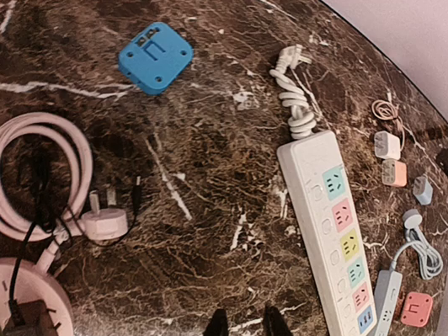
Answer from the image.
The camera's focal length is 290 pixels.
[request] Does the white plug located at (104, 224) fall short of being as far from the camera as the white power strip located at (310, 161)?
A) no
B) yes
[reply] B) yes
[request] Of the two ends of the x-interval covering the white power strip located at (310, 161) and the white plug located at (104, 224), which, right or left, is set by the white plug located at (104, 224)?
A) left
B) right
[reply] A) left
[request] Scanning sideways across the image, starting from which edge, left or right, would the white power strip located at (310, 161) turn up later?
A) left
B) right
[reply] A) left
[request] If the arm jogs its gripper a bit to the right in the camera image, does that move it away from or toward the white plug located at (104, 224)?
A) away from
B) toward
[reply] A) away from
